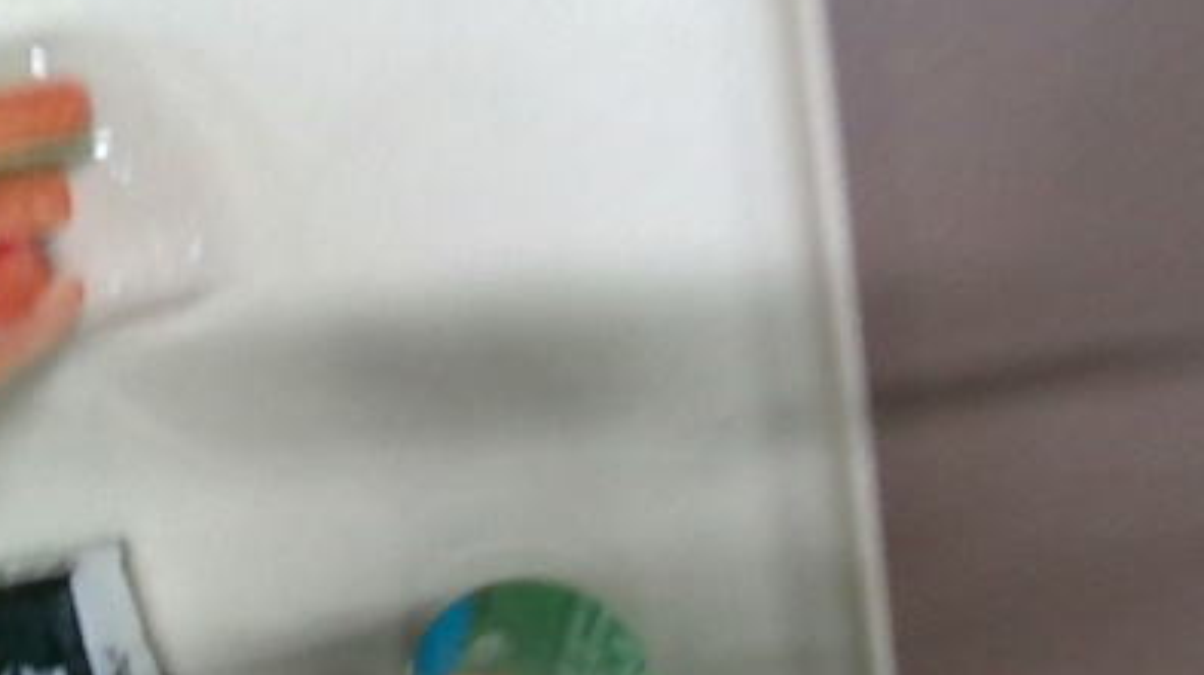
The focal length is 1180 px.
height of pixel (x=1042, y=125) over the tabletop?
0.000m

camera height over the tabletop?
0.232m

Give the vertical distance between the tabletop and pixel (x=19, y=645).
0.031m

